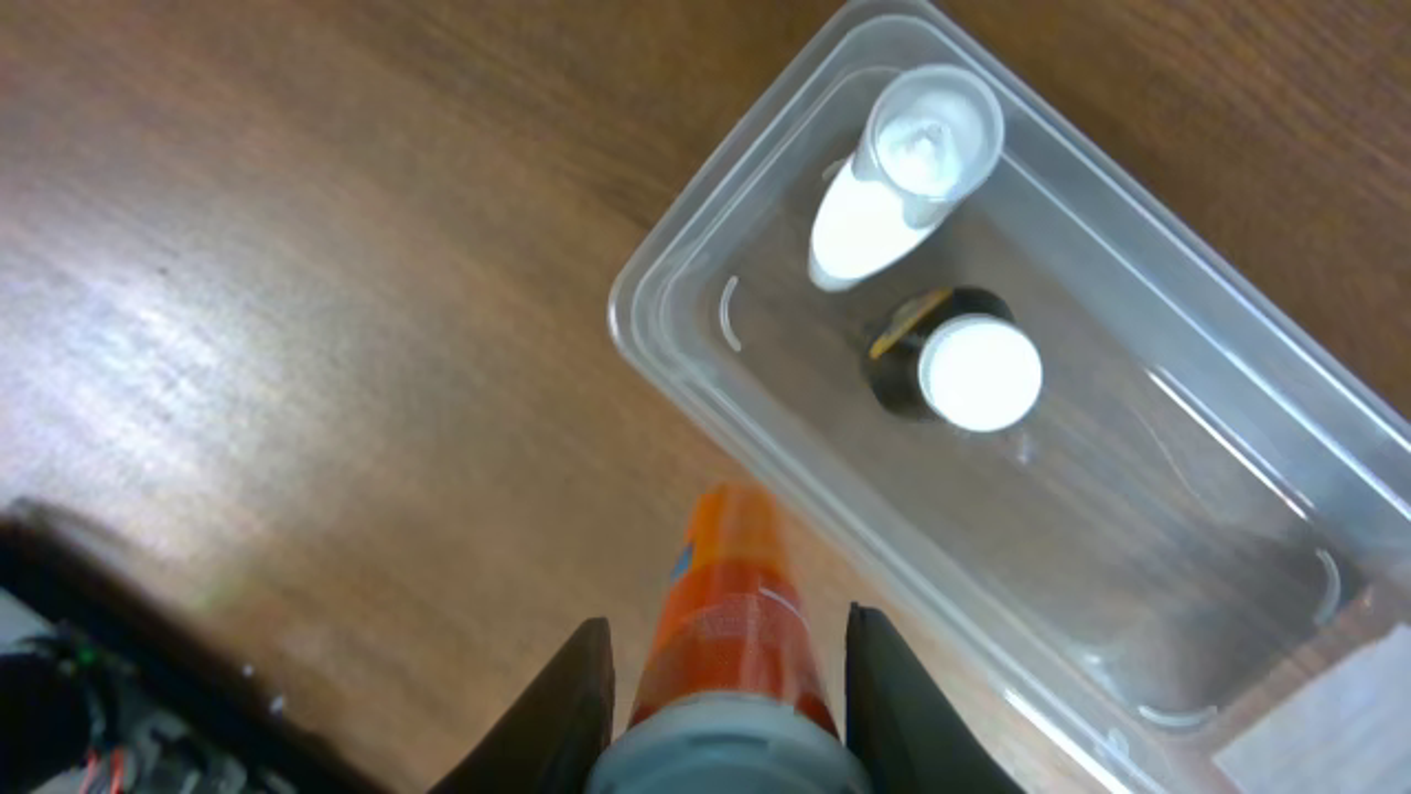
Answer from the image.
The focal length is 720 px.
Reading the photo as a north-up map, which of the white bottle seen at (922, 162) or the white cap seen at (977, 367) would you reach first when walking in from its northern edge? The white bottle.
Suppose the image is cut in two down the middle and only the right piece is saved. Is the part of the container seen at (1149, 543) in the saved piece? Yes.
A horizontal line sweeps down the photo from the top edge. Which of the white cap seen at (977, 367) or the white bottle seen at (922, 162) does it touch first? The white bottle.
